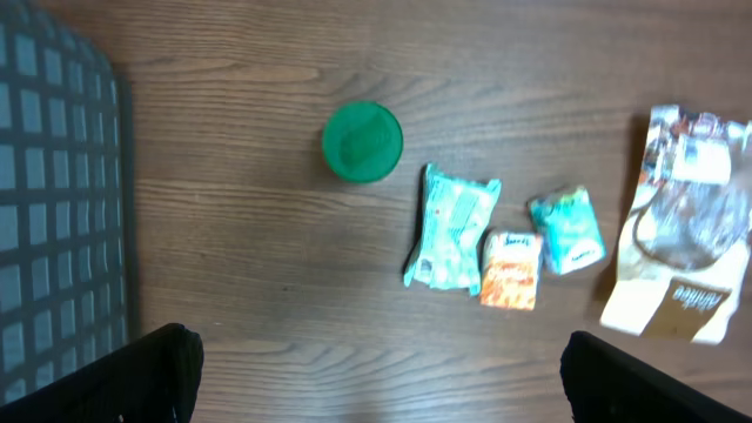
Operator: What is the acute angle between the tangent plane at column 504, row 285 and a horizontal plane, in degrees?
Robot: 4
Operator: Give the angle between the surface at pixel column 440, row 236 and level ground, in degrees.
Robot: 12
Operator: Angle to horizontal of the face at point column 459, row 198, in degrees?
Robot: 18
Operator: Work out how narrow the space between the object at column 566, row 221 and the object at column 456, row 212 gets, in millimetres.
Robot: 39
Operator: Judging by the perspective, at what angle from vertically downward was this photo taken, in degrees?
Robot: 4
